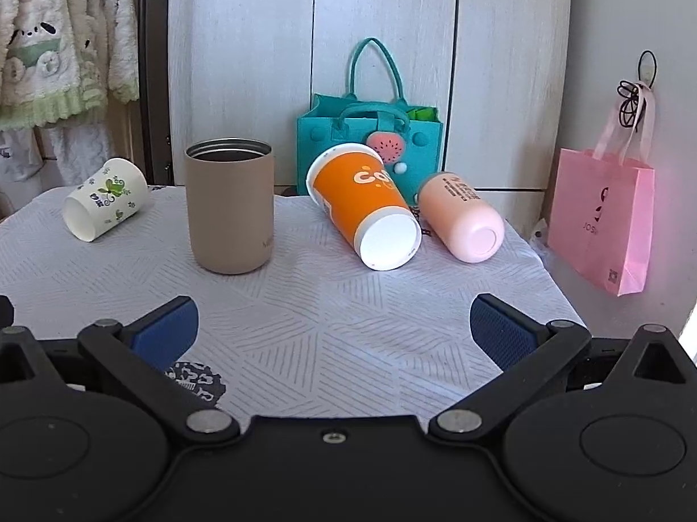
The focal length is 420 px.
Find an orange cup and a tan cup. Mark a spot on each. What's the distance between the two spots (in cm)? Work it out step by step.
Orange cup: at (364, 205), depth ≈ 37.3 cm
Tan cup: at (231, 205), depth ≈ 32.6 cm
Gap in the image plane ≈ 10.7 cm
Depth gap = 37.3 - 32.6 = 4.7 cm
Distance = sqrt(gap in the image plane^2 + depth gap^2) = sqrt(10.7^2 + 4.7^2) = 11.7 cm
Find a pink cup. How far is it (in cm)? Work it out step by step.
Position in the image: (463, 216)
Edge pixels: (439, 238), (480, 197)
Size in the image = sqrt((480 - 439)^2 + (238 - 197)^2) = 58 px
Physical size ≈ 5.5 cm
Depth = focal length * physical size / size in the image = 420 * 5.5 / 58 = 39.8 cm
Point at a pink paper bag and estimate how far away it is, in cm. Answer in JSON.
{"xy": [603, 222], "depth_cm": 76.4}
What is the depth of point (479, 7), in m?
0.938
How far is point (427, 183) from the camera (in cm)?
45.2
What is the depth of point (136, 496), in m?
0.038
